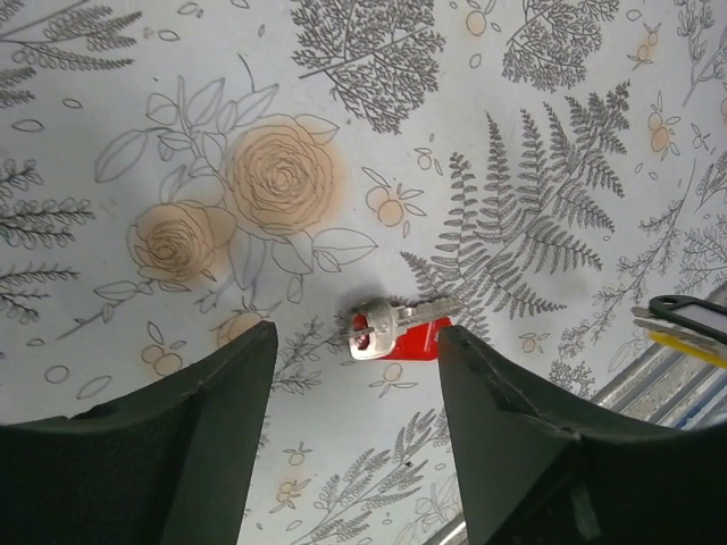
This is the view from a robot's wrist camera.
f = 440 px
Which lies at a shorter distance from the camera: pixel 190,44 or pixel 397,133? Use a full sentence. Answer: Comparing how far pixel 190,44 and pixel 397,133 are from the camera, the nearer is pixel 190,44.
So how far away from us is pixel 264,391 in this picture? Roughly is fine. Tell me briefly. Answer: Along the camera's viewing axis, pixel 264,391 is 133 millimeters out.
How far is pixel 46,240 from pixel 397,133? Roughly is fine. Tell me briefly. Answer: The estimated distance from pixel 397,133 to pixel 46,240 is 121 millimeters.
I want to know how far pixel 701,26 is from pixel 326,137. Roughly is fine. Use a full sentence. Answer: Measured point to point, pixel 701,26 and pixel 326,137 are 207 millimeters apart.
Estimate the distance between the camera and pixel 227,262. Roughly is fine. Tell me briefly. Answer: The distance from the camera to pixel 227,262 is 151 millimeters.
Estimate the real-world distance between pixel 227,262 and pixel 190,44. Roughly is fine. Tell me briefly. Answer: The straight-line distance between pixel 227,262 and pixel 190,44 is 69 millimeters.
